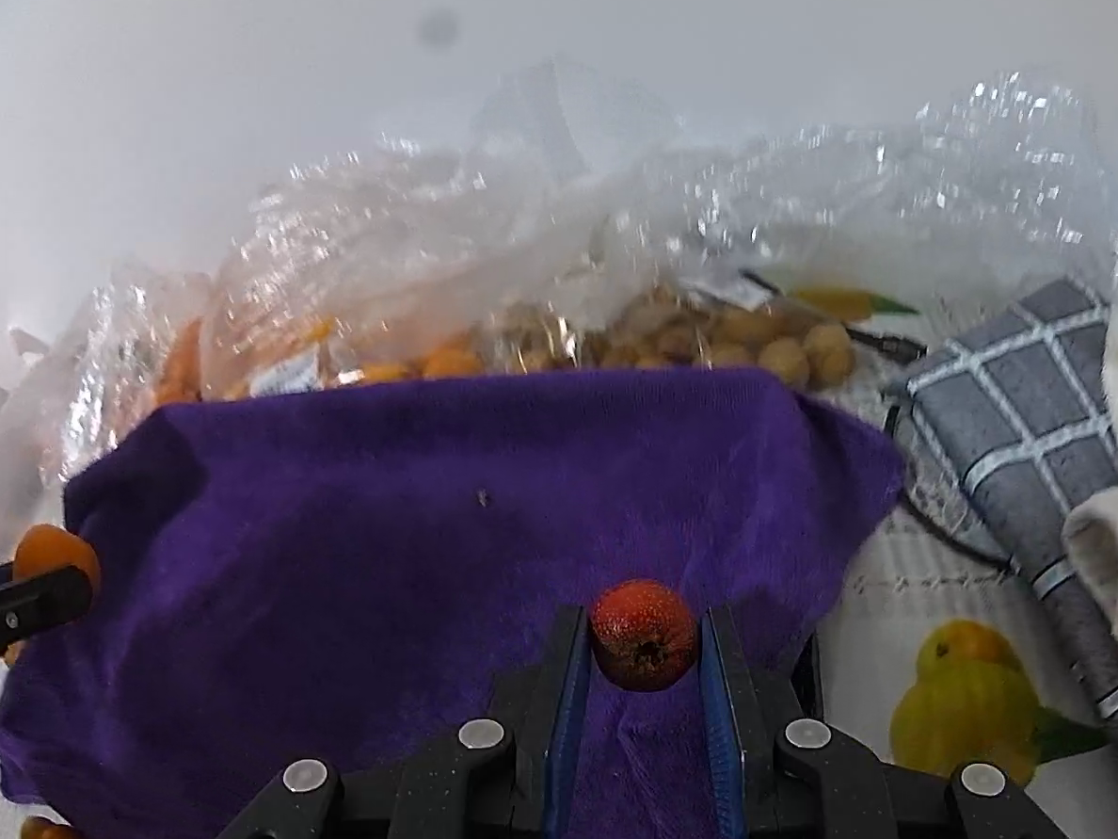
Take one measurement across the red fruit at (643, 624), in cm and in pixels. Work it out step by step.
Physical span ≈ 2.3 cm
Opposite edges: (643, 579), (643, 692)
Span in pixels = 692 − 579 = 113 px
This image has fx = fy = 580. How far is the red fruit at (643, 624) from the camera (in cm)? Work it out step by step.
Distance = focal length × physical span ÷ span in pixels = 580 × 2.3 ÷ 113 = 11.8 cm
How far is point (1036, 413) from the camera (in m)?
0.169
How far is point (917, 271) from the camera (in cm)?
21.3
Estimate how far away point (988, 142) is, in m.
0.157
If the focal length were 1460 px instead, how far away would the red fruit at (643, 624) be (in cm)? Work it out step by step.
Distance = focal length × physical span ÷ span in pixels = 1460 × 2.3 ÷ 113 = 29.7 cm
